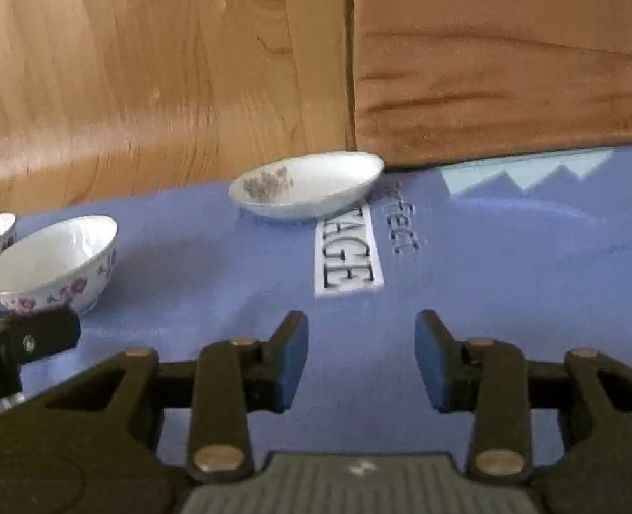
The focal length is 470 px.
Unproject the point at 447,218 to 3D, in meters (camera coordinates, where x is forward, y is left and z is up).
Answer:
(0.289, -0.082, 0.024)

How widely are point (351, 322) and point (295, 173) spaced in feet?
0.677

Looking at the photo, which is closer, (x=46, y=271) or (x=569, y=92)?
(x=46, y=271)

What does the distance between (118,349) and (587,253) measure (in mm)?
243

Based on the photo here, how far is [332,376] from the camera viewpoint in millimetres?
188

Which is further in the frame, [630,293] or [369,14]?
[369,14]

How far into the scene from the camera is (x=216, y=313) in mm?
240

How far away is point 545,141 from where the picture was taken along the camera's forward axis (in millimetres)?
370

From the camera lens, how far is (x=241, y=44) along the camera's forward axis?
438mm

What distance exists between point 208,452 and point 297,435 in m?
0.111

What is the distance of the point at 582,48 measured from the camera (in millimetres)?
410

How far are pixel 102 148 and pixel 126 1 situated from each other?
0.161 m

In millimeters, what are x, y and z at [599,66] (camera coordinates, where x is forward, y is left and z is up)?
(419, -306, 203)

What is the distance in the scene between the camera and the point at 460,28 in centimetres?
40.9

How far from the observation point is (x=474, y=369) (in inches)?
3.53

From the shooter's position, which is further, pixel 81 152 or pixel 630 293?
pixel 81 152

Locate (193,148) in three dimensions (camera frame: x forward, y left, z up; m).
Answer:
(0.473, 0.128, 0.110)

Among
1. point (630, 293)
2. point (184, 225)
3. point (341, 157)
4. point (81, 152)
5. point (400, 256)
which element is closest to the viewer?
point (630, 293)

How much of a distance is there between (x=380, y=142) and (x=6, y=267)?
33.6 cm

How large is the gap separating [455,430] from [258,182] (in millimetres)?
271

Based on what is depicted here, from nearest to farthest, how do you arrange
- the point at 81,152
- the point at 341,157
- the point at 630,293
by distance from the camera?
the point at 630,293 → the point at 341,157 → the point at 81,152

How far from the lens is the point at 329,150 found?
18.33 inches

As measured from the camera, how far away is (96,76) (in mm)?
448
